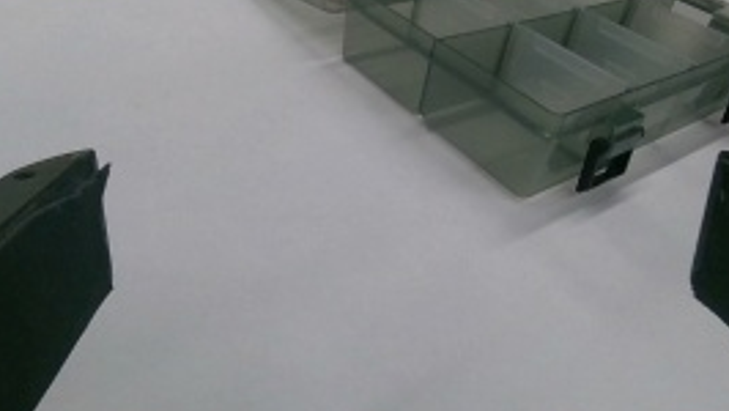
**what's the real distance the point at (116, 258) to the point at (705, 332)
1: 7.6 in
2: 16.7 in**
1

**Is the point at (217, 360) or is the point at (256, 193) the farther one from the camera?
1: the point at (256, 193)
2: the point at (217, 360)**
1

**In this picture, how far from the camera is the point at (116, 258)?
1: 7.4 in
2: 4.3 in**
1

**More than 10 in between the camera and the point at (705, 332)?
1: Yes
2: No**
2

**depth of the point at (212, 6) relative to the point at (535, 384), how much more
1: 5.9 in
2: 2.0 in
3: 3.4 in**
1

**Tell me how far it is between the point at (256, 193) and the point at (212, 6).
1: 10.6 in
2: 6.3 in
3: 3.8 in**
2

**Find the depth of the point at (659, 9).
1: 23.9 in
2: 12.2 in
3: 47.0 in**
2

